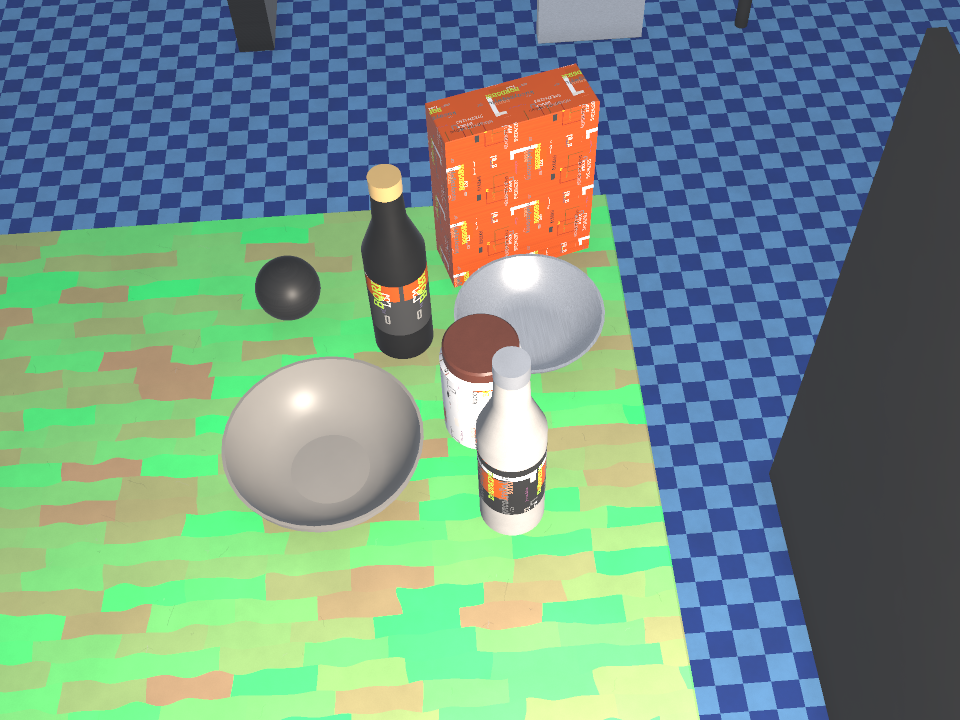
Range to the box at pixel (513, 169)?
A: 44 in
B: 70 in
Answer: A: 44 in
the depth at the bowl at pixel (538, 306)?
A: 48 in
B: 74 in
Answer: A: 48 in
Estimate the depth separation of point (533, 286) relative to point (565, 706).
A: 10 in
B: 6 in
Answer: A: 10 in
Distance of the bottle at pixel (395, 269) from the lens?
A: 42 in
B: 21 in
Answer: A: 42 in
Based on this photo, what's the distance between the bowl at pixel (538, 306) and the box at pixel (513, 169)?
A: 6 in
B: 30 in
C: 14 in
Answer: A: 6 in
How far is the ball at pixel (287, 288) from where the picture was taken?
A: 32 in
B: 46 in
Answer: B: 46 in
Find the depth of point (632, 284).
A: 237 in
B: 118 in
C: 83 in
D: 167 in
Answer: C: 83 in
Give the depth of point (537, 158) relative to the camera.
A: 75 in
B: 127 in
C: 44 in
Answer: C: 44 in
